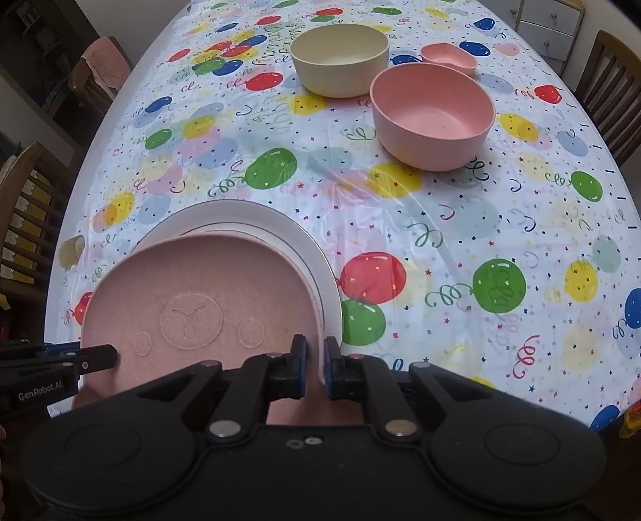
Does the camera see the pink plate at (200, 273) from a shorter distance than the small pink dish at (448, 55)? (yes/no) yes
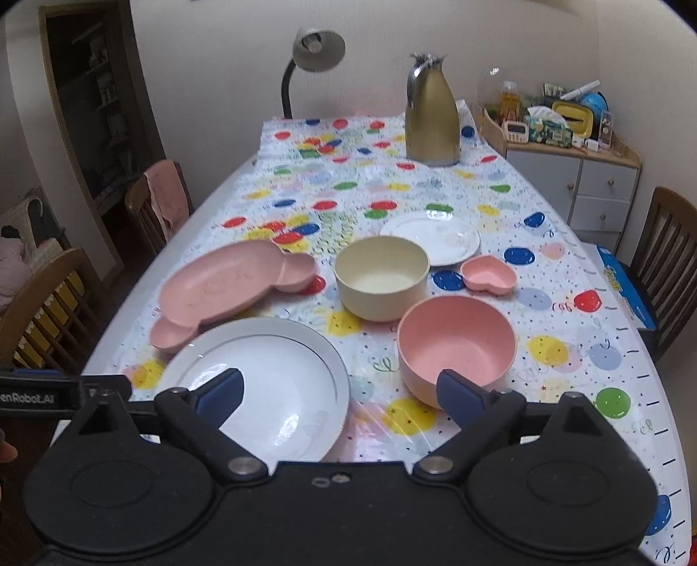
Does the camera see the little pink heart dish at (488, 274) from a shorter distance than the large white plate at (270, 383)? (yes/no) no
